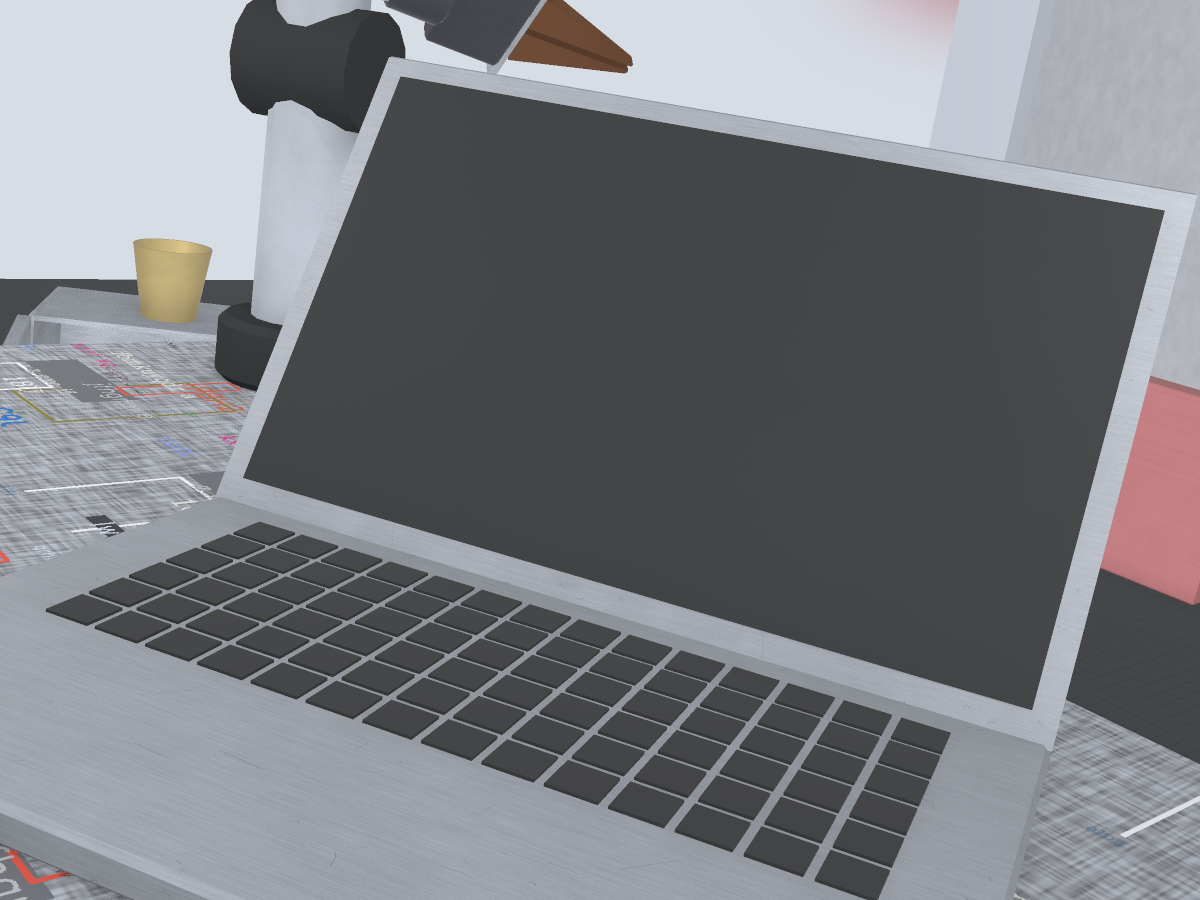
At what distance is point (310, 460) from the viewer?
56.5 cm

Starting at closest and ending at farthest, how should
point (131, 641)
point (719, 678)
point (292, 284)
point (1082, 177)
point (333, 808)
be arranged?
point (333, 808) < point (131, 641) < point (719, 678) < point (1082, 177) < point (292, 284)

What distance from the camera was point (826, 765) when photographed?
0.426 m

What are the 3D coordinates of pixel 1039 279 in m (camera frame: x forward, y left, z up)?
(0.509, -0.154, 0.060)

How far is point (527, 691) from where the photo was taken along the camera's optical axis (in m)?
0.444

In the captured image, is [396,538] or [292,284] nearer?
[396,538]

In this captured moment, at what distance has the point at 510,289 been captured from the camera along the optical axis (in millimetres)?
564

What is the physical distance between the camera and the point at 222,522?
1.787ft

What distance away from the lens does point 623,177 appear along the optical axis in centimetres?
56.5

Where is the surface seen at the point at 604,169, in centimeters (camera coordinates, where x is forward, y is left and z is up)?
(56.8, -0.2, 11.0)

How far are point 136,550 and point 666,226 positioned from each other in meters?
0.227

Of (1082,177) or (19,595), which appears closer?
(19,595)

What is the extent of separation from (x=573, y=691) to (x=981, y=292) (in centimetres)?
20.4

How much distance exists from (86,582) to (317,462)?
0.113 metres

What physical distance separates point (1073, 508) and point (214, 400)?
0.441 metres

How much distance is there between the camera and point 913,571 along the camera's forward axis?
491mm

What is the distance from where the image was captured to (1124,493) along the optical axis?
141.84 inches

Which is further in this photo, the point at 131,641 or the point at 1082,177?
the point at 1082,177

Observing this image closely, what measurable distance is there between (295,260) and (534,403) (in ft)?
0.879

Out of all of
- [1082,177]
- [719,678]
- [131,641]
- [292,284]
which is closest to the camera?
[131,641]

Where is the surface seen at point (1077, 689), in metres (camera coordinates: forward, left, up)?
(2.883, -0.947, -0.475)

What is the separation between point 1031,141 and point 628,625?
474.6 cm

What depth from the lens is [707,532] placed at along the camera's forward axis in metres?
0.514
